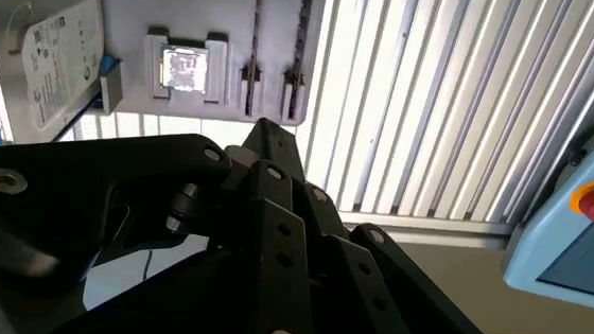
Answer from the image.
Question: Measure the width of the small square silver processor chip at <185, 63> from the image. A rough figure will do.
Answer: 4 cm.

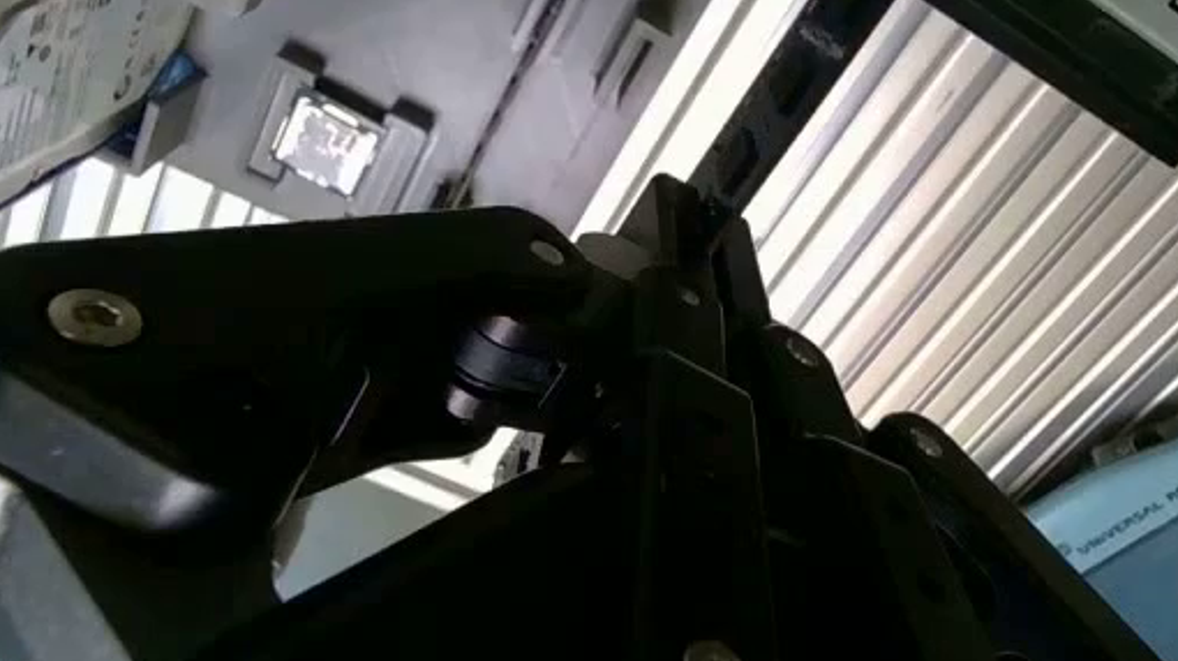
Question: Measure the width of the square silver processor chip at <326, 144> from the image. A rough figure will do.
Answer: 4 cm.

